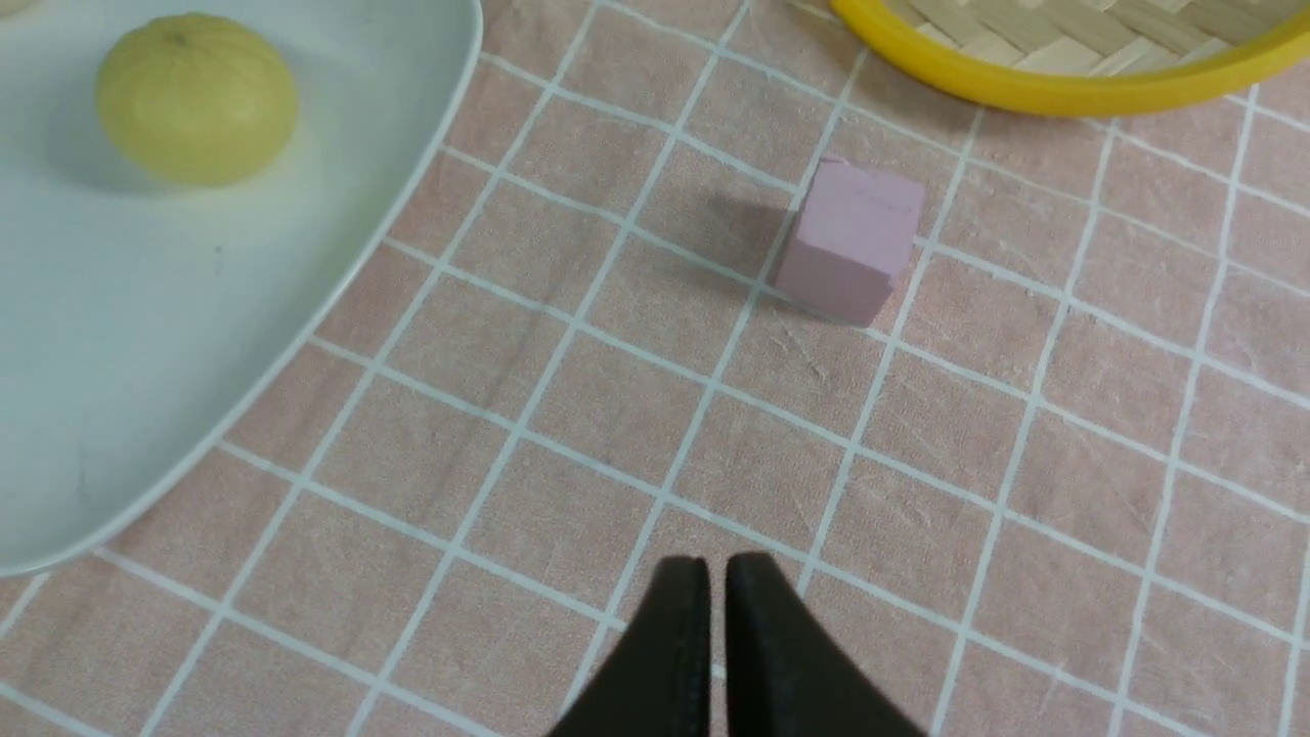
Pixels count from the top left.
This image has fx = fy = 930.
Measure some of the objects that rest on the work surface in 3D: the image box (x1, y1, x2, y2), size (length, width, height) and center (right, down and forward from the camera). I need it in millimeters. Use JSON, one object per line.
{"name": "pink cube", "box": [775, 156, 925, 327], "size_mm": [37, 35, 34], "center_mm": [61, -38, 297]}

